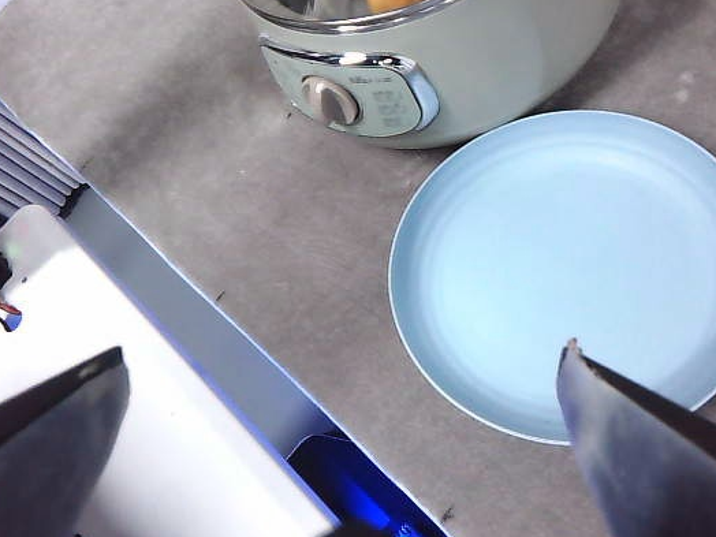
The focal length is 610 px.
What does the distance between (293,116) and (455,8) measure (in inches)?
8.59

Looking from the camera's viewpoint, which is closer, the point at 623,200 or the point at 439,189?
the point at 623,200

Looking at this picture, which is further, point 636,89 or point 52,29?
point 52,29

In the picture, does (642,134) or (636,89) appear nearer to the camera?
(642,134)

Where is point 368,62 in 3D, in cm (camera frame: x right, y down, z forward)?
(0.6, -11.5, 33.9)

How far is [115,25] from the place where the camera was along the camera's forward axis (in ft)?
2.109

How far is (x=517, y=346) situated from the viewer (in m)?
0.362

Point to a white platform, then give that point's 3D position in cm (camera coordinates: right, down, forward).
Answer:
(178, 451), at (-12.2, 12.4, 42.2)

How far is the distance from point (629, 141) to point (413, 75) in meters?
0.139

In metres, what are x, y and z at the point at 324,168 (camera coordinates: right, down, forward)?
(-0.026, -0.077, 0.470)

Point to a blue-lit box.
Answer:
(362, 499)

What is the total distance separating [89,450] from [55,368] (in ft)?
1.375

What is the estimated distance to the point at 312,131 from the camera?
489mm

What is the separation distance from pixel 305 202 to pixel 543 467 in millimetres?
245

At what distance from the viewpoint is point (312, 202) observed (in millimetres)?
462

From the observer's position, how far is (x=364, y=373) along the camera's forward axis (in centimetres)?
39.4

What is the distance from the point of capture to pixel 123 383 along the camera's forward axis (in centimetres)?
12.6

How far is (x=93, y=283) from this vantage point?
0.504m

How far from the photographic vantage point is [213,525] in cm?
39.6
